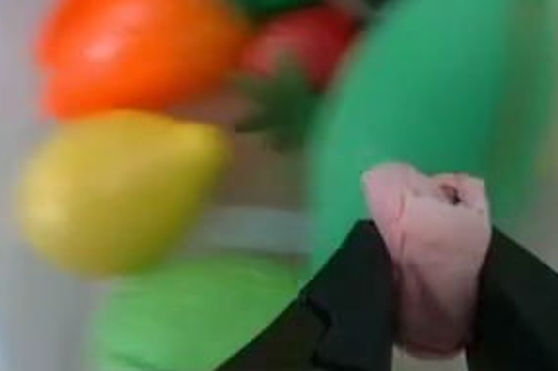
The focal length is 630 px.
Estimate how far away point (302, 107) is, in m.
0.195
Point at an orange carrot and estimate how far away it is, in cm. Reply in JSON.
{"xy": [137, 22], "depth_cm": 18.2}
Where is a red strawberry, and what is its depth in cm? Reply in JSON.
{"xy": [306, 39], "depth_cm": 19.2}
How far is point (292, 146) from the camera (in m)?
0.204
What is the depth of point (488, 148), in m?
0.173
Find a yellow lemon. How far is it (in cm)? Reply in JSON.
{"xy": [111, 189], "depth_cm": 18.2}
